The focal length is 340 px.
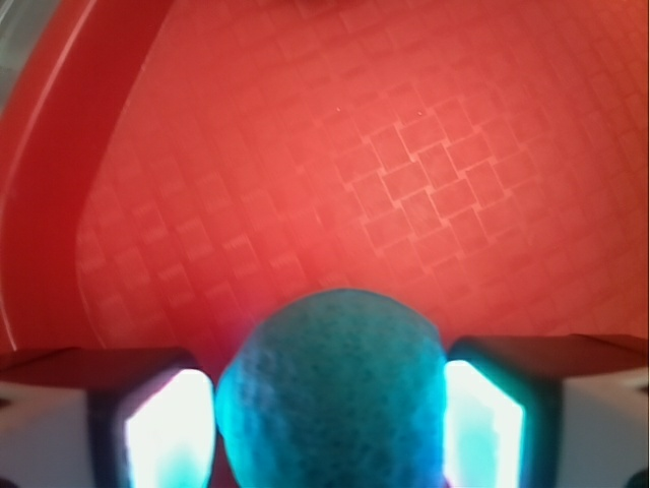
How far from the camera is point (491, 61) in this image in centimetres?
9.9

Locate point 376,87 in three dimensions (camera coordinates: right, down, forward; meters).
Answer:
(0.020, -0.049, 0.100)

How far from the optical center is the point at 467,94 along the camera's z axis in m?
0.10

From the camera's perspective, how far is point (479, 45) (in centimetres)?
9.9

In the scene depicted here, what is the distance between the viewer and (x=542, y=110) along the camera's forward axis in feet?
0.32

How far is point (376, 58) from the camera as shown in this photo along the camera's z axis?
3.94 inches

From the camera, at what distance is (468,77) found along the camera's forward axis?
0.10 meters

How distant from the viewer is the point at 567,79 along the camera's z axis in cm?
9.8

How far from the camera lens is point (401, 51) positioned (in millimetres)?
100

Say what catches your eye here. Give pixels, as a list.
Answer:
- blue ball (334, 395)
